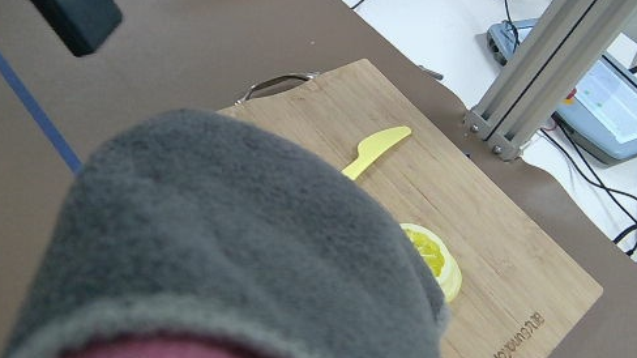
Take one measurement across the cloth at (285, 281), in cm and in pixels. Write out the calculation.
True span ≈ 9.3 cm
Endpoints: (32, 283), (434, 281)
Apparent span = sqrt((434 - 32)^2 + (283 - 281)^2) = 402 px
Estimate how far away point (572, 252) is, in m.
0.581
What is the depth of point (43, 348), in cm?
10.8
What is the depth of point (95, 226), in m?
0.123
